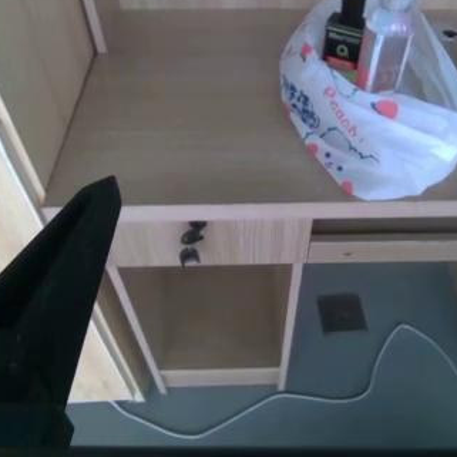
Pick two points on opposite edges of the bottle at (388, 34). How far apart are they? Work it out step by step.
Actual span ≈ 4.9 cm
Opposite edges: (364, 29), (410, 39)
Span in pixels = √((410 - 364)² + (39 - 29)²) = 47 px
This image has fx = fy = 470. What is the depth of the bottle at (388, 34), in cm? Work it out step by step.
Depth = focal length × actual span / span in pixels = 470 × 4.9 / 47 = 49.0 cm
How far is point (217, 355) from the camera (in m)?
0.961
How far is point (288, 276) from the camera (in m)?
0.713
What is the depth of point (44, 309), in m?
0.089
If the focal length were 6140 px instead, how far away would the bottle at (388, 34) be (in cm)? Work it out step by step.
Depth = focal length × actual span / span in pixels = 6140 × 4.9 / 47 = 640.1 cm
